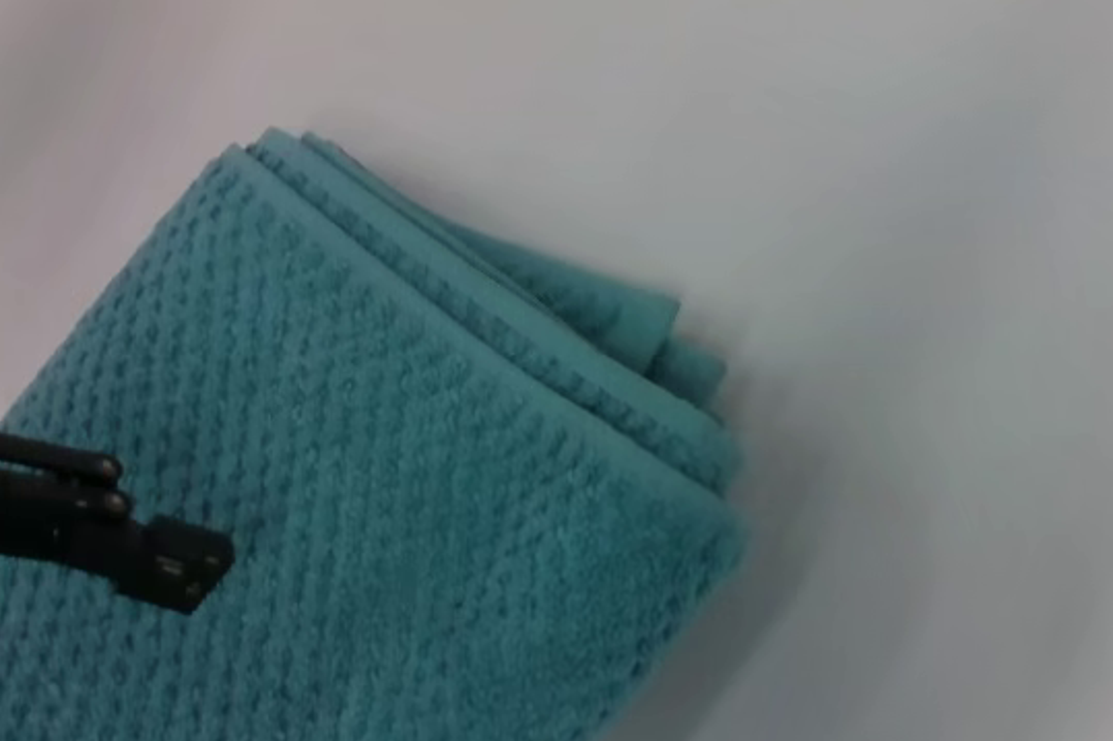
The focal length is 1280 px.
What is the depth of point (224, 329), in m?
0.30
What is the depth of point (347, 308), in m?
0.29
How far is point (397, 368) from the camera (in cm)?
29.1
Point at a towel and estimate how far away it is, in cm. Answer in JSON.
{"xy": [411, 556], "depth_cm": 28.4}
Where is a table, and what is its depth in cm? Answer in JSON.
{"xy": [973, 203], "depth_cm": 29.8}
